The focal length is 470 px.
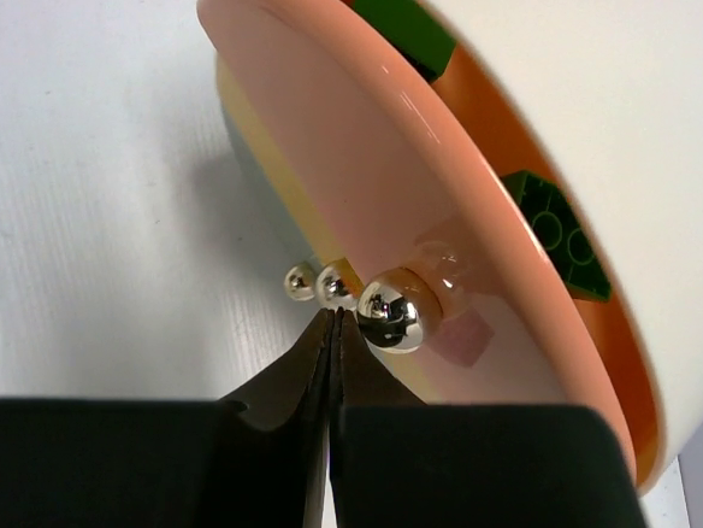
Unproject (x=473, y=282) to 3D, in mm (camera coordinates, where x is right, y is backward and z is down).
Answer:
(28, -106, 4)

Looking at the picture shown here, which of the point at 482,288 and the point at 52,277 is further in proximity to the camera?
the point at 52,277

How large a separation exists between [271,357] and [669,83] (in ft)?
0.90

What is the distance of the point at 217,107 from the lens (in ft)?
1.05

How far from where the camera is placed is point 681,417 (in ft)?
0.37

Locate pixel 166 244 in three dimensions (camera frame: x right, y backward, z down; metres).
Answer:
(-0.120, -0.306, -0.013)

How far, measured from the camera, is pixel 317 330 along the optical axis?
0.398ft

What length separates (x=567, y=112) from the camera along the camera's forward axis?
9.7 centimetres

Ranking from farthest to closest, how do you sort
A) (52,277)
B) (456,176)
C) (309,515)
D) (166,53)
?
1. (166,53)
2. (52,277)
3. (456,176)
4. (309,515)

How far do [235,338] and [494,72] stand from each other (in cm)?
26.3

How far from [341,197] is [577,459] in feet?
0.38

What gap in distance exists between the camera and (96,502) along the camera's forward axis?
0.03 meters

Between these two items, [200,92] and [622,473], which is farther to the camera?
[200,92]

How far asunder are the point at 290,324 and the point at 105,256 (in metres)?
0.13

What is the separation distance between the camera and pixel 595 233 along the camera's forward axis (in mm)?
95

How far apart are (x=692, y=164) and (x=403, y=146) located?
69 millimetres

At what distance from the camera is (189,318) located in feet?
1.01

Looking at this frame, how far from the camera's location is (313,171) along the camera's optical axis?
0.482 ft

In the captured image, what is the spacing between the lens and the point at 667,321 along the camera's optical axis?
10.4cm

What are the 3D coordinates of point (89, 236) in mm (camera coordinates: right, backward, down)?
(-163, -293, -17)

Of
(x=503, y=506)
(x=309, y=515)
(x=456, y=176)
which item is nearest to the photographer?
(x=503, y=506)

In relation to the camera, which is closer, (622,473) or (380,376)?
(622,473)

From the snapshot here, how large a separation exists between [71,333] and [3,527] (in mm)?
300
